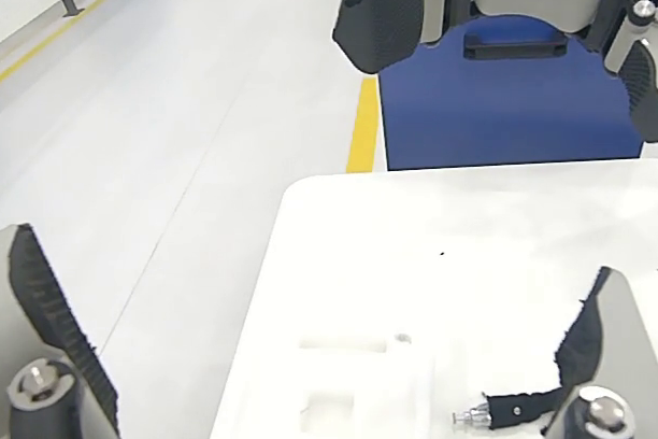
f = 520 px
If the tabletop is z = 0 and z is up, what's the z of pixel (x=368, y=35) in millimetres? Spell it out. three hundred eighty-four millimetres
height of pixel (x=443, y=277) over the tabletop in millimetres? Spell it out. zero millimetres
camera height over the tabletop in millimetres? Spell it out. four hundred seventy-two millimetres
